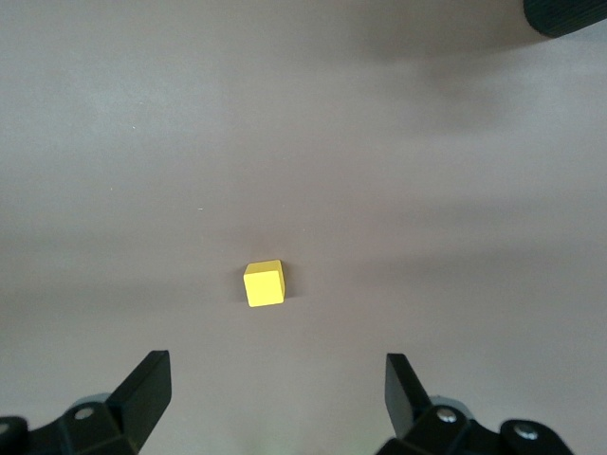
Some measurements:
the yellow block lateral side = left
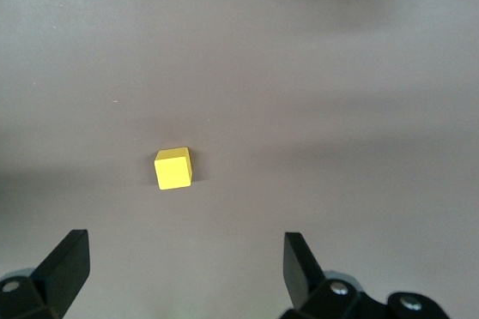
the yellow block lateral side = left
